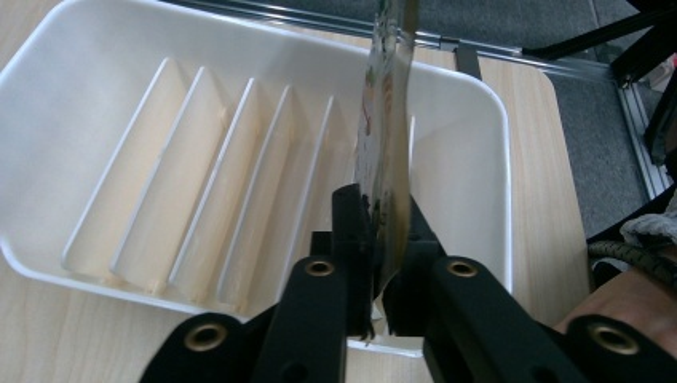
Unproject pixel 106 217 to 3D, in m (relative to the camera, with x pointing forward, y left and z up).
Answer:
(0.174, 0.118, -0.013)

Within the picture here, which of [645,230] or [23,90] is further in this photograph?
[645,230]

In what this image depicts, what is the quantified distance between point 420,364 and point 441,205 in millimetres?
100

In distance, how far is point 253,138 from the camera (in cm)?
21.9

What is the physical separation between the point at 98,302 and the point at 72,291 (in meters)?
0.017

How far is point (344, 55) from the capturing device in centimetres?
18.6

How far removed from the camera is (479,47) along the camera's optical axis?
1.253 m

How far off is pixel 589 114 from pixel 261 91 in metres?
1.350

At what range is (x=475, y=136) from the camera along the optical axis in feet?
0.645

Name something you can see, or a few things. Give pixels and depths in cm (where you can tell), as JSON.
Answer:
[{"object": "tray", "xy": [98, 96], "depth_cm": 20.2}, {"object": "pouch", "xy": [384, 134]}]

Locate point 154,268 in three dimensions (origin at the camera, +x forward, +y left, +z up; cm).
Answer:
(18.4, 9.9, -4.1)

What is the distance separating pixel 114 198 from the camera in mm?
177

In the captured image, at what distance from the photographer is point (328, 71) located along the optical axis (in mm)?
196

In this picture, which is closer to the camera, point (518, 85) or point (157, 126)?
point (157, 126)

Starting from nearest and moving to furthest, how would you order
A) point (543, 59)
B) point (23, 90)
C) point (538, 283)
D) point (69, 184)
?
point (23, 90) → point (69, 184) → point (538, 283) → point (543, 59)

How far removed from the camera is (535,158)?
0.287 m

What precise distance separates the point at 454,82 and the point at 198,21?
141 mm

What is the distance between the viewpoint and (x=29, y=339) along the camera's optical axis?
0.193 m
